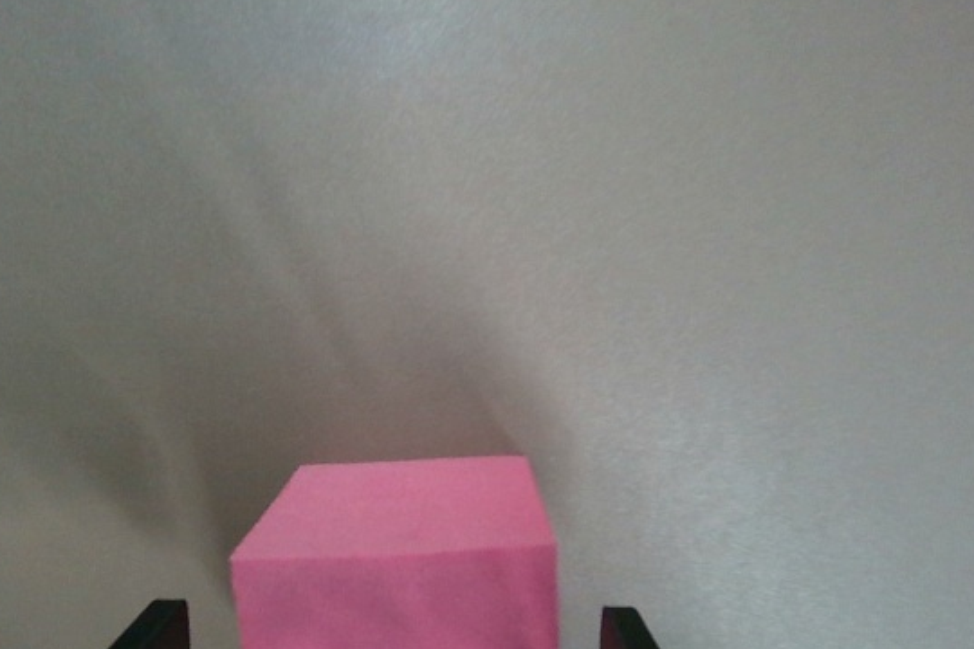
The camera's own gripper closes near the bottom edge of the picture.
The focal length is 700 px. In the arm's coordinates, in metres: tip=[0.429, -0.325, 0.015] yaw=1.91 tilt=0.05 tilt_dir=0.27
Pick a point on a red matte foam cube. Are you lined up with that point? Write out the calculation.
Red matte foam cube: pixel (399, 631)
Spot straight below the gripper: (396, 641)
Gap right in the picture ≈ 0.004 m
Gap up in the picture ≈ 0.022 m
Picture right, in the arm's axes = (cos(yaw), sin(yaw)) = (cos(1.91), sin(1.91)) = (-0.333, 0.943)
Picture up, in the arm's axes = (-sin(yaw), cos(yaw)) = (-0.943, -0.333)
Move = gap right × picture right + gap up × picture up = 0.004 × (-0.333, 0.943) + 0.022 × (-0.943, -0.333) = (-0.022, -0.004) m
New position = tip + move = (0.429, -0.325) + (-0.022, -0.004) = (0.407, -0.329) m
Length of the move = √((-0.022)² + (-0.004)²) = 0.022 m
Lined up (within 0.02 m)? 0.022 ≥ 0.02, so no
